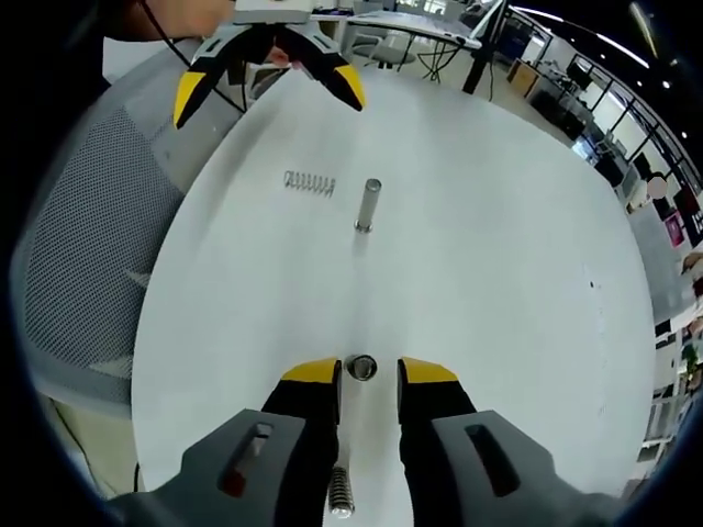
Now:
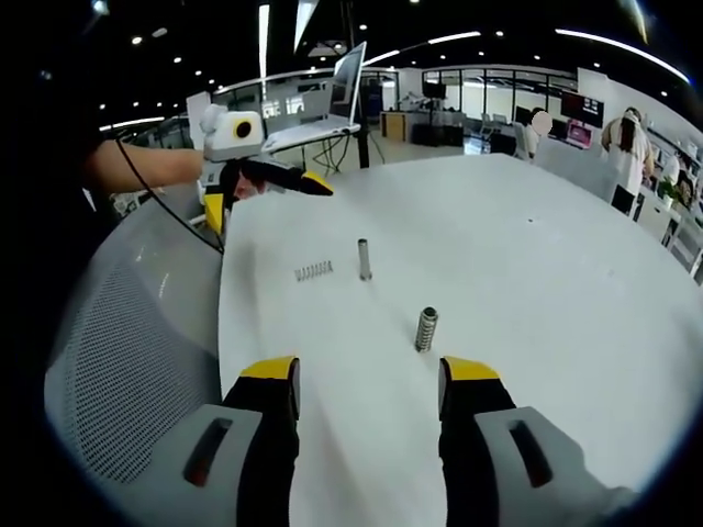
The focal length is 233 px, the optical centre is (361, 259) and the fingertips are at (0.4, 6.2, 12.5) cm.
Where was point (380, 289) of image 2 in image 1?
[369, 251]
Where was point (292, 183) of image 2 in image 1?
[321, 74]
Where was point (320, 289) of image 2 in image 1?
[304, 209]
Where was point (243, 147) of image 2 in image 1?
[277, 12]
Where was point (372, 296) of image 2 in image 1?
[355, 255]
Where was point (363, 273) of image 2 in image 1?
[360, 221]
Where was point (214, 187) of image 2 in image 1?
[208, 59]
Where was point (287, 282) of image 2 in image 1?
[272, 181]
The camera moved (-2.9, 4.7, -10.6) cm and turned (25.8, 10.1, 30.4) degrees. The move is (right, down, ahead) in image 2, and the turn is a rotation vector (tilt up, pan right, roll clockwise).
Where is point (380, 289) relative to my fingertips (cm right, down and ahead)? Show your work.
Match in image 1: (369, 251)
Lens distortion: small
Corrected for the turn = (369, 251) rotated by (-25.8, -10.1, -30.4) degrees = (352, 365)
Parallax in y = 365 - 289 = 76 px
Pixels from centre = 365 - 259 = 106 px
Depth = (focal length × move down - pixels from centre × move ahead) / parallax = (233 × 4.7 - 106 × (-10.6)) / 76 = (1095.1 - (-1123.6)) / 76 = 2218.7 / 76 = 29.2 cm
Right of the camera = (x - centre x) × depth / focal length = (380 - 361) × 29.2 / 233 = 2.4 cm
Down from the camera = (y - centre y) × depth / focal length = (289 - 259) × 29.2 / 233 = 3.8 cm
From the fingertips = (right, down, depth) - fingertips = (2.4, 3.8, 29.2) - (0.4, 6.2, 12.5) = (2.0, -2.4, 16.7) cm
Would closing now pinch that exact spot? no
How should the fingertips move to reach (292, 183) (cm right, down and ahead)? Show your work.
Match in image 1: (321, 74)
Lens distortion: too large to triangulate
Depth ≈ 25.5 cm
Right of the camera ≈ -8.1 cm
Down from the camera ≈ -8.8 cm
From the fingertips = (right, down, depth) - fingertips = (-8.1, -8.8, 25.5) - (0.4, 6.2, 12.5) = (-8.5, -15.0, 13.0) cm
Would closing now pinch that exact spot? no
